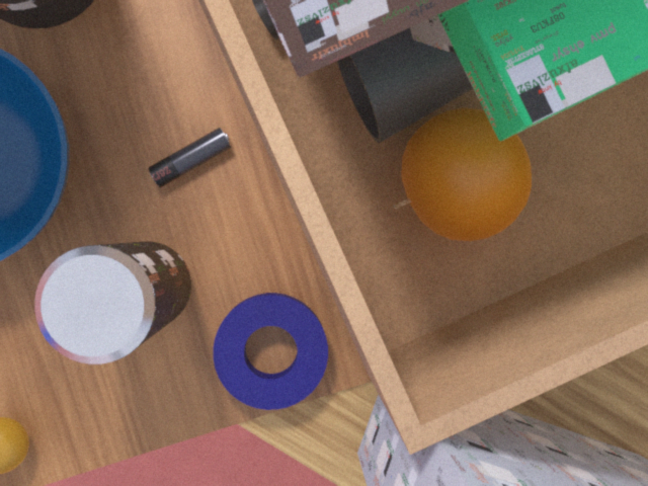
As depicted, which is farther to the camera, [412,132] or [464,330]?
[412,132]

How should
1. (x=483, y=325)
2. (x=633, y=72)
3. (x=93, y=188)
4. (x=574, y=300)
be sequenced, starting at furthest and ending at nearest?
(x=93, y=188)
(x=483, y=325)
(x=574, y=300)
(x=633, y=72)

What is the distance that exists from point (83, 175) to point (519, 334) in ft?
0.899

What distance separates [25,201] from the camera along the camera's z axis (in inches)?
18.20

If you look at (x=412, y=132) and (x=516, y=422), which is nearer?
(x=516, y=422)

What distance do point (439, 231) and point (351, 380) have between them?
11.5 cm

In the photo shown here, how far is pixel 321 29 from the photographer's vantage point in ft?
0.841

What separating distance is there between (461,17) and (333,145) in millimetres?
158

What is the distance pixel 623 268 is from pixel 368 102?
17.6 cm

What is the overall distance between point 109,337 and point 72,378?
15.1 centimetres

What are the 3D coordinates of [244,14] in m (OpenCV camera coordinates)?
(-0.049, -0.139, 0.469)

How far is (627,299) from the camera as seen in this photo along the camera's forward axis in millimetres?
356

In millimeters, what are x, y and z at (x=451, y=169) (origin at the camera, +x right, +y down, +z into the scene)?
(67, -39, 404)

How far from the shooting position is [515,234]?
47.8 cm

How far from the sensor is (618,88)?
0.479 m

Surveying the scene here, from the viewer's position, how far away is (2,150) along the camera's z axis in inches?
18.25

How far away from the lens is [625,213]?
0.481 m

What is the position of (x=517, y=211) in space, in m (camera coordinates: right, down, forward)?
(0.106, -0.017, 0.420)

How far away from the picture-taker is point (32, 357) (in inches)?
18.52

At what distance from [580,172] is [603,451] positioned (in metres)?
0.168

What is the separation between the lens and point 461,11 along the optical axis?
32.5 centimetres

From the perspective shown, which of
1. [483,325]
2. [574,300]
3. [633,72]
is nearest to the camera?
[633,72]

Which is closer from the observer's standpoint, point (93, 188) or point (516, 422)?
point (516, 422)
